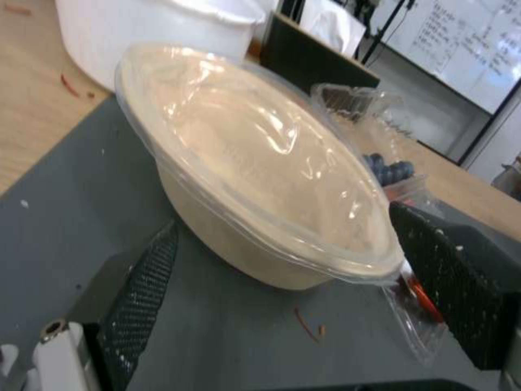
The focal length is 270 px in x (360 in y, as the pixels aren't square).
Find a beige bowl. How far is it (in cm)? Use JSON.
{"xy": [255, 184], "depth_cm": 20.9}
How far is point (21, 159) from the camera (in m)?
0.18
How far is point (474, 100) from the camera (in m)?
2.45
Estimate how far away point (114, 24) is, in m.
0.22
